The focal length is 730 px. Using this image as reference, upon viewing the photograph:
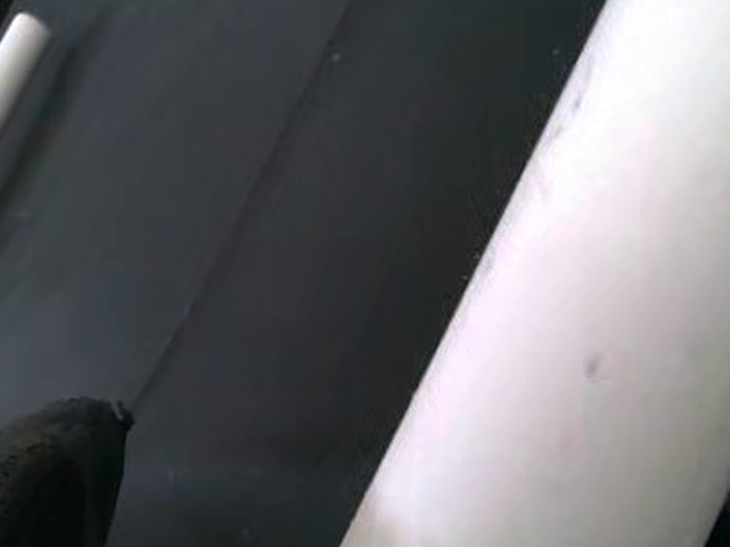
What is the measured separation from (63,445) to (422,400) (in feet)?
0.133

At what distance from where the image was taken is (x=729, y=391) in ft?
0.222

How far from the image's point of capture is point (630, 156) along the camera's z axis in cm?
7.3

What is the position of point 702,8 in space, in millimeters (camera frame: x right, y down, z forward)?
(32, -26, 75)

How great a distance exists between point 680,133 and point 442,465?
3.8 cm

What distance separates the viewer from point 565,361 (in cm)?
6.8

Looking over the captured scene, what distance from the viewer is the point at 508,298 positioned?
72 mm

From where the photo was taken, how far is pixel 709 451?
0.067 metres

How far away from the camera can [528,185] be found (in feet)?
0.266

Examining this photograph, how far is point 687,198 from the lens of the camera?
0.070m

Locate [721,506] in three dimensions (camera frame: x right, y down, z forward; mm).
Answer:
(33, 22, 70)

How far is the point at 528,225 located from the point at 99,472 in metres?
0.057

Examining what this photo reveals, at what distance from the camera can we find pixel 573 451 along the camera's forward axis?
0.214 feet

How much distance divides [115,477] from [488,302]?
0.172 ft

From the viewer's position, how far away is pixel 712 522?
0.070 m

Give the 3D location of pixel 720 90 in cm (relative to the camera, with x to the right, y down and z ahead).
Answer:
(3.3, -1.7, 7.2)

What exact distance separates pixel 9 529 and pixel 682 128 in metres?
0.074
